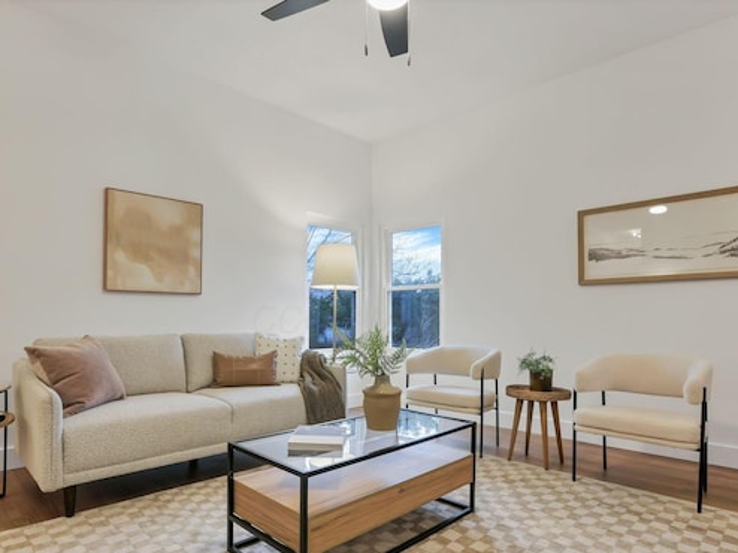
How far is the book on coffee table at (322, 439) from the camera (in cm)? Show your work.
Opposite edges: (288, 439), (346, 438)
Real span ≈ 25.7 cm
Span in pixels = √((346 - 288)² + (439 - 438)²) = 58 px
Focal length ≈ 480 px
Depth = focal length × real span / span in pixels = 480 × 25.7 / 58 = 212.7 cm
